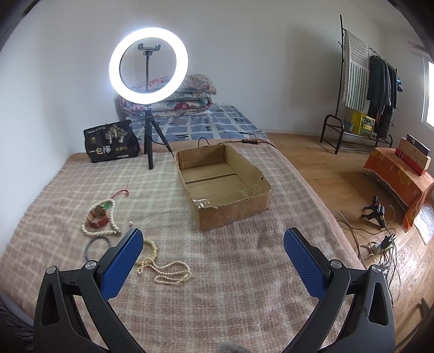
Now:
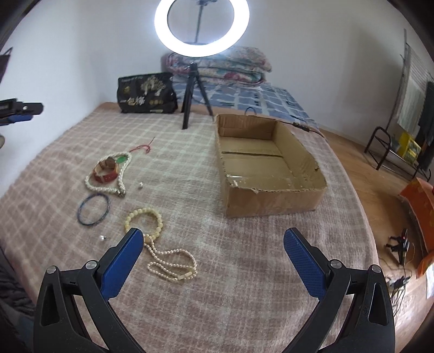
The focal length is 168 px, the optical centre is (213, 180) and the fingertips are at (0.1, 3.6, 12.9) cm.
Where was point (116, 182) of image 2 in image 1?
[109, 225]
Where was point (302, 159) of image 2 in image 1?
[250, 173]
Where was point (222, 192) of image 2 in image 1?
[193, 214]
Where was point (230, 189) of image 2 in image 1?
[198, 210]
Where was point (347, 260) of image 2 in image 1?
[307, 238]
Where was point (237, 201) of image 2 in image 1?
[205, 218]
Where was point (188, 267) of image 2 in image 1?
[184, 271]
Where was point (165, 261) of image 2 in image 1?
[167, 272]
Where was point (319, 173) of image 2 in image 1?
[264, 181]
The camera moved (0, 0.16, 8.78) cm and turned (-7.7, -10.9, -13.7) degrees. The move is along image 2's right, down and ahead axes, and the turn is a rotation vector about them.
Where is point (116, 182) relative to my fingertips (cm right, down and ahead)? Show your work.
Same point in image 1: (109, 225)
Lens distortion: too large to triangulate
Estimated depth: about 28.1 cm
Right of the camera: about -18.6 cm
Down from the camera: about 0.4 cm
From the fingertips = (right, down, depth) - fingertips = (-18.6, 0.4, 28.1) - (0.1, 3.6, 12.9) = (-18.7, -3.2, 15.2) cm
Would the fingertips close on that exact spot? no
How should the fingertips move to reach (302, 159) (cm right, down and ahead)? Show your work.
Same point in image 1: (250, 173)
Lens distortion: too large to triangulate
Estimated depth: about 30.0 cm
Right of the camera: about 17.9 cm
Down from the camera: about -4.3 cm
From the fingertips = (right, down, depth) - fingertips = (17.9, -4.3, 30.0) - (0.1, 3.6, 12.9) = (17.8, -7.9, 17.1) cm
Would the fingertips close on that exact spot? no
